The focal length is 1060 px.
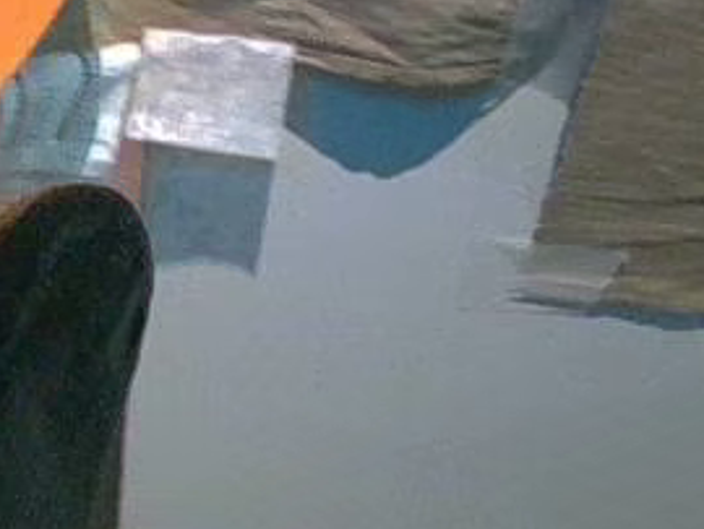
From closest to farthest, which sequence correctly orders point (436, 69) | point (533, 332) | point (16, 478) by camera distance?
point (16, 478) → point (436, 69) → point (533, 332)

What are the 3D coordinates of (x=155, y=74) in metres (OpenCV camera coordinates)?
(-0.087, -0.085, 0.463)

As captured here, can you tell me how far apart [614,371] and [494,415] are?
0.232 ft

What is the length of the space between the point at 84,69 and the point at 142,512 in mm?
300

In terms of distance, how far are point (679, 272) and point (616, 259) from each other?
3.4 cm

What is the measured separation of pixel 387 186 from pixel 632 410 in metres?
0.196

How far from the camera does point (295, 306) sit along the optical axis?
0.559 metres

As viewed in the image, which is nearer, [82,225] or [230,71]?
[82,225]

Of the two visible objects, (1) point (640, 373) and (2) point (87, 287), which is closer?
(2) point (87, 287)

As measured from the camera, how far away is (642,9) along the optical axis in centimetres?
45.8

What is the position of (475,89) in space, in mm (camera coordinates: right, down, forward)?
(58, -82, 486)

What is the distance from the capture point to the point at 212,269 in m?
0.548

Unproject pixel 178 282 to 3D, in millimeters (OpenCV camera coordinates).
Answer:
(-90, 9, 553)

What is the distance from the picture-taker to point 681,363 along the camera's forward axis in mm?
572

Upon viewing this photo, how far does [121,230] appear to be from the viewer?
0.094 m

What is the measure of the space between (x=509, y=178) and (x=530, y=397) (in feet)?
0.442

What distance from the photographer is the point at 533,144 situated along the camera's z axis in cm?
51.1

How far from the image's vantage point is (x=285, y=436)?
60.3 cm

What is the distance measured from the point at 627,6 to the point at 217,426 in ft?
1.042

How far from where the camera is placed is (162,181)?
52.2cm

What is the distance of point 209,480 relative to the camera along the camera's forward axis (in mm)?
620

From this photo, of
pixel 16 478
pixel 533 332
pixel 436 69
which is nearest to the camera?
pixel 16 478

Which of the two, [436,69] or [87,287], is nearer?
[87,287]
